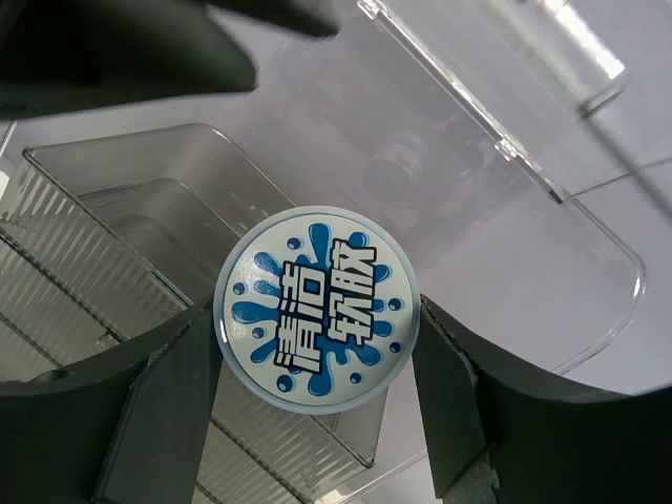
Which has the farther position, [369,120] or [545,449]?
[369,120]

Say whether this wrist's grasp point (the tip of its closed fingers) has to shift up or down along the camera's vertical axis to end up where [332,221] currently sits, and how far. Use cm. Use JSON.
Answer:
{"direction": "up", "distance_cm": 2.8}

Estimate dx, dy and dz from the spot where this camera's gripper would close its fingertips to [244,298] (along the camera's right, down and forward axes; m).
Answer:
(-0.021, -0.004, -0.026)

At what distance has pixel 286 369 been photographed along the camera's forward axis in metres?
0.122

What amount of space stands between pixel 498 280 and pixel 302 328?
244 millimetres

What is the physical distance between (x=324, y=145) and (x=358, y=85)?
5.4 centimetres

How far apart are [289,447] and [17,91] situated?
0.617 feet

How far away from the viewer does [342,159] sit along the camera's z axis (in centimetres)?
34.0

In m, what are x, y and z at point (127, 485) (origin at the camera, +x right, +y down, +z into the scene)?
(-0.040, 0.044, 0.078)

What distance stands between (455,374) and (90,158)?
0.842 ft

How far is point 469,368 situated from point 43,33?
118 millimetres

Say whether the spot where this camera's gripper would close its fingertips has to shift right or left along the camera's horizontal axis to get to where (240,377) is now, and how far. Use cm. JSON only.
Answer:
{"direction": "left", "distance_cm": 2.2}

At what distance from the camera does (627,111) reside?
0.259 m

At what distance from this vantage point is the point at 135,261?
19.6cm

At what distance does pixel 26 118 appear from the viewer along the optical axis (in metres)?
0.104

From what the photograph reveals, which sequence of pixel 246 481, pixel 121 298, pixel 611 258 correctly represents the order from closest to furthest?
1. pixel 121 298
2. pixel 246 481
3. pixel 611 258

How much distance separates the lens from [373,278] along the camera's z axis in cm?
12.7

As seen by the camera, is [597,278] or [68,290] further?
[597,278]

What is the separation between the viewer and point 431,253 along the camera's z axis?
346mm

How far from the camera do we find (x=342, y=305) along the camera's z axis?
0.412 ft

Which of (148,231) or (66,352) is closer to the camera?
(66,352)

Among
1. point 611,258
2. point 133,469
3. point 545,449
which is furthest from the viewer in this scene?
point 611,258

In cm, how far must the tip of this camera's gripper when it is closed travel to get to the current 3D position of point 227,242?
25.5

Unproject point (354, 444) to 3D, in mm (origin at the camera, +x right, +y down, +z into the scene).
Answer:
(9, 98, 215)

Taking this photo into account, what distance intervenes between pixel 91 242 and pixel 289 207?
18.9 cm

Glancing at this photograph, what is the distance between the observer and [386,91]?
0.305 m

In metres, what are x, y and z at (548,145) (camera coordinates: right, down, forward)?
(0.145, -0.077, 0.278)
